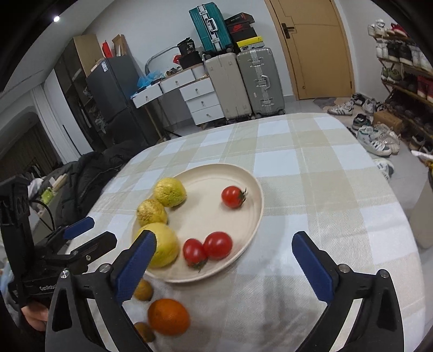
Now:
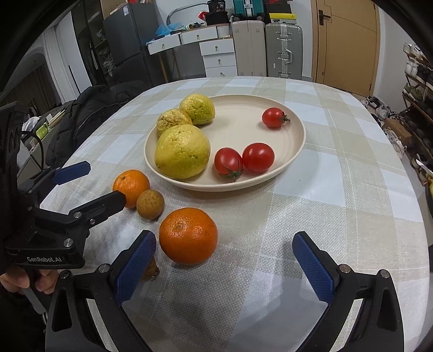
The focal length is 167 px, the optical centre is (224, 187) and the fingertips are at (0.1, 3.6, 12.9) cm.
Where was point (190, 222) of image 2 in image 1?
[165, 311]
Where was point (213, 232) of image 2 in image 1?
[185, 318]
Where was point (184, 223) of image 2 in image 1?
[161, 312]
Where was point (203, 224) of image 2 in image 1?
[175, 313]
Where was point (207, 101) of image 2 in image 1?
[175, 184]
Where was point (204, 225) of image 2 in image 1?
[176, 314]
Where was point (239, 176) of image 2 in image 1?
[204, 264]
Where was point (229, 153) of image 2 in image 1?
[193, 245]
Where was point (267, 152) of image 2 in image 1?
[224, 240]
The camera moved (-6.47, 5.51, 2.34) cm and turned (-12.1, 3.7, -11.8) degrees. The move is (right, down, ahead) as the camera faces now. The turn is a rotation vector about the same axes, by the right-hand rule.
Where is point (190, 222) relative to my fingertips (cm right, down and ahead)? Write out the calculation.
Match in image 1: (165, 311)
Lens distortion: too large to triangulate
Depth by eye ≈ 11.5 cm
Right of the camera = (x - centre x) * depth / focal length = (190 - 224) * 11.5 / 167 = -2.3 cm
Down from the camera = (y - centre y) * depth / focal length = (222 - 187) * 11.5 / 167 = 2.4 cm
From the fingertips = (right, down, depth) - fingertips = (-2.3, 2.4, 11.5) - (0.1, 3.6, 12.9) = (-2.4, -1.2, -1.4) cm
Would closing now pinch that exact spot? maybe
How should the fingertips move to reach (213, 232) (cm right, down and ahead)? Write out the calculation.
Match in image 1: (185, 318)
Lens distortion: too large to triangulate
Depth by eye ≈ 12.2 cm
Right of the camera = (x - centre x) * depth / focal length = (213 - 224) * 12.2 / 167 = -0.8 cm
Down from the camera = (y - centre y) * depth / focal length = (232 - 187) * 12.2 / 167 = 3.3 cm
From the fingertips = (right, down, depth) - fingertips = (-0.8, 3.3, 12.2) - (0.1, 3.6, 12.9) = (-0.9, -0.3, -0.7) cm
Would closing now pinch that exact spot? yes
